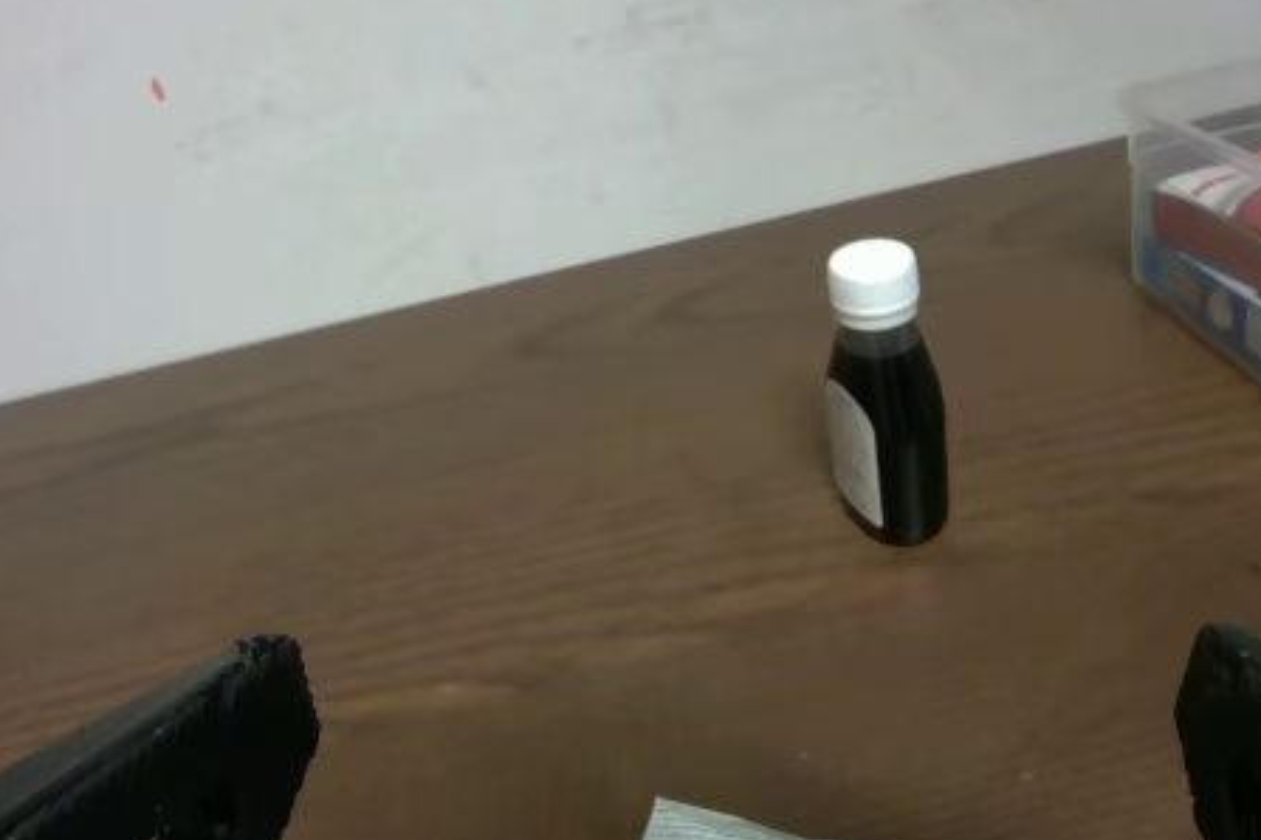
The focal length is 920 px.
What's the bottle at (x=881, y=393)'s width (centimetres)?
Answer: I'd say 3.9 centimetres.
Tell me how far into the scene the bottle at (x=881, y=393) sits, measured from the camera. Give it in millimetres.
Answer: Roughly 313 millimetres.
